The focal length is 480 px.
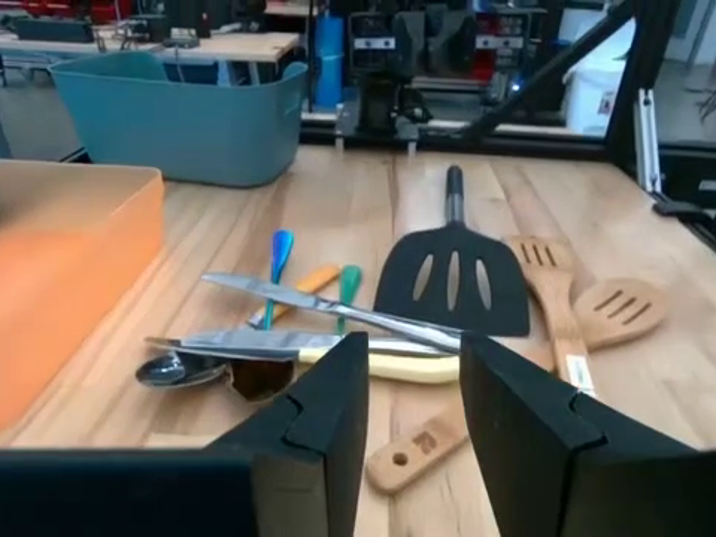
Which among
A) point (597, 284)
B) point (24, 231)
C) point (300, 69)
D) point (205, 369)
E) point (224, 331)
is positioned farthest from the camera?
point (300, 69)

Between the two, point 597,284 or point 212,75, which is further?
point 212,75

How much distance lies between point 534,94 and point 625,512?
2.391 ft

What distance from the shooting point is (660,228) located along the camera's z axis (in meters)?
0.529

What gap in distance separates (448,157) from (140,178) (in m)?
0.431

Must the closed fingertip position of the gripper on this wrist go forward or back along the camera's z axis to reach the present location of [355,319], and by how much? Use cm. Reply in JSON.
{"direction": "forward", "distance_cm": 24.4}

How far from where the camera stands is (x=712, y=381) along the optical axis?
32.2cm

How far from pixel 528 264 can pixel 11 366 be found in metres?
0.387

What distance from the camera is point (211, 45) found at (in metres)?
2.225

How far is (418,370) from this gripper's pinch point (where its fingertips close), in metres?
0.202

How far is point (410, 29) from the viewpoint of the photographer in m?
0.472

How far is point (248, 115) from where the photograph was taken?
1.719 ft

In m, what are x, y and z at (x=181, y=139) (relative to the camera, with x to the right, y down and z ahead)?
(-0.198, -0.145, 0.548)

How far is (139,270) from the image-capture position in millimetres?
412

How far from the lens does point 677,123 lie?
388.8 centimetres

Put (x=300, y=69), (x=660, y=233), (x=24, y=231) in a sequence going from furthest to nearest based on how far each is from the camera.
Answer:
(x=300, y=69) → (x=660, y=233) → (x=24, y=231)

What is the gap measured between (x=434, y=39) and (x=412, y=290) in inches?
9.81

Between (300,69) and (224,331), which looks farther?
(300,69)

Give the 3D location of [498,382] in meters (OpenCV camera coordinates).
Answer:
(0.024, 0.019, 0.080)

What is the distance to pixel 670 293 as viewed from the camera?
417mm

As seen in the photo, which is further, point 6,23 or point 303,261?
point 6,23

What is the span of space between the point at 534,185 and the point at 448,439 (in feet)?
1.476

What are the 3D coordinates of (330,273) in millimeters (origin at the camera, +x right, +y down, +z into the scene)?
(-23, 4, 412)

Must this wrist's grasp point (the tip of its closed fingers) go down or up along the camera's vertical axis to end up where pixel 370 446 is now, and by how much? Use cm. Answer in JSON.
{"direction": "down", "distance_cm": 7.9}

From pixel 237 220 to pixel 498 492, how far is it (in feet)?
1.506

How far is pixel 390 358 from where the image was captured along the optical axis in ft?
1.027

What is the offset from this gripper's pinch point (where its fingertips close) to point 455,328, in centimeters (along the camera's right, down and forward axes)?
(5.7, 2.3, 23.8)
